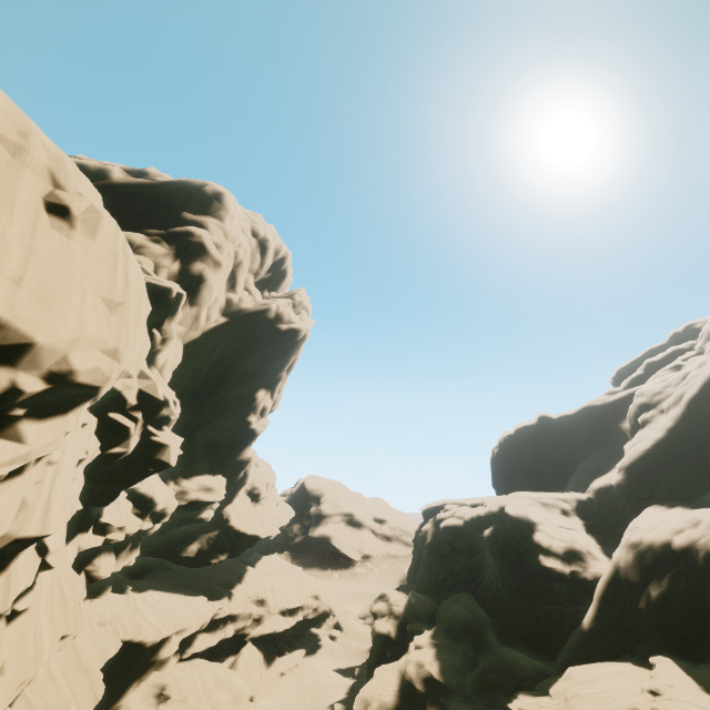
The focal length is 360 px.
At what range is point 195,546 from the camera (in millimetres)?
38219

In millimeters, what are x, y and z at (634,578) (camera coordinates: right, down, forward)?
(18113, 14512, 23047)

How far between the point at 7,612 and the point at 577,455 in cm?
5808

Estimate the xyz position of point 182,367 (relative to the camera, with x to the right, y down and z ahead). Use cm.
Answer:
(-1473, 109, 3031)

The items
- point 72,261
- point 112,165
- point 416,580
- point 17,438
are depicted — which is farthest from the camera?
point 416,580

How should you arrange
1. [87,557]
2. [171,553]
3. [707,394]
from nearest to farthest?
[87,557]
[707,394]
[171,553]

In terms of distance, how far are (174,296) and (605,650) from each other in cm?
3369

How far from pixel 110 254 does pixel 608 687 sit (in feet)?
98.8

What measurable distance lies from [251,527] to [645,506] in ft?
127

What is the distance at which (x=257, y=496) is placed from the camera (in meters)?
48.2

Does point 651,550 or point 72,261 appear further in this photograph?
point 651,550

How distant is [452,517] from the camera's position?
42125mm

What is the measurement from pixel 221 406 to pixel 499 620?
32.3m

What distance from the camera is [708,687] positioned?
16500mm

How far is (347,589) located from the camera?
228 feet

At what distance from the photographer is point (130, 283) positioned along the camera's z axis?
1162cm

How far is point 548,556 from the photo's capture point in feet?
91.0

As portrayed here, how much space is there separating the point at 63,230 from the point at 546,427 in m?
59.0

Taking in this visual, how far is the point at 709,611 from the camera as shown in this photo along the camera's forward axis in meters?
19.2

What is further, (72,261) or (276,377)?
(276,377)

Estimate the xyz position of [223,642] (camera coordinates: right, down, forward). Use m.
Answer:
(-13.26, 29.04, 35.81)

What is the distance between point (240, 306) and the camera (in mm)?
34094

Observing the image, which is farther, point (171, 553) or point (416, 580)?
point (416, 580)
